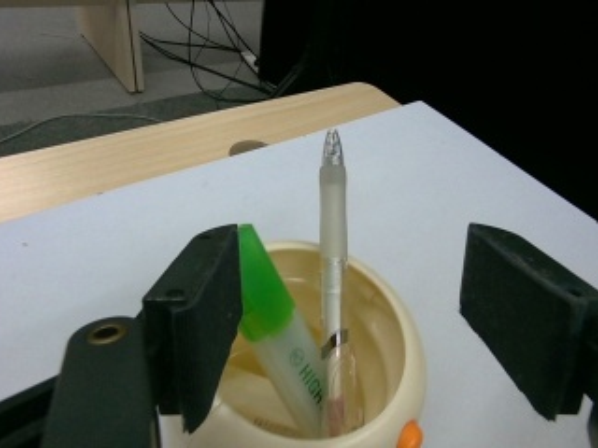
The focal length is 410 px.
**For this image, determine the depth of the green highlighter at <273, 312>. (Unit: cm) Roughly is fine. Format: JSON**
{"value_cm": 16}

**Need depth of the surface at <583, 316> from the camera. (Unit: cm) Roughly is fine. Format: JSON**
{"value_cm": 7}

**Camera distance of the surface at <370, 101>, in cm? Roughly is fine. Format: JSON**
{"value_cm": 54}

